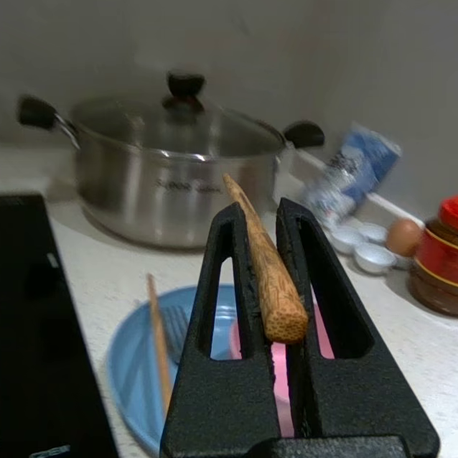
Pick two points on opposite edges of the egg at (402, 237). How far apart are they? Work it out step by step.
Real size: about 4.4 cm
Endpoints: (396, 253), (410, 219)
Size in the image = sqrt((410 - 396)^2 + (253 - 219)^2) = 37 px
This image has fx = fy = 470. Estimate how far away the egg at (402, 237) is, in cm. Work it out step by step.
Depth = focal length * real size / size in the image = 470 * 4.4 / 37 = 55.9 cm
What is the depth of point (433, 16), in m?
0.589
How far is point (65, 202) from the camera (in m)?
0.592
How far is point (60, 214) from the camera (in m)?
0.562
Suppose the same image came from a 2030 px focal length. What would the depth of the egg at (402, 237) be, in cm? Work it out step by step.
Depth = focal length * real size / size in the image = 2030 * 4.4 / 37 = 241.4 cm
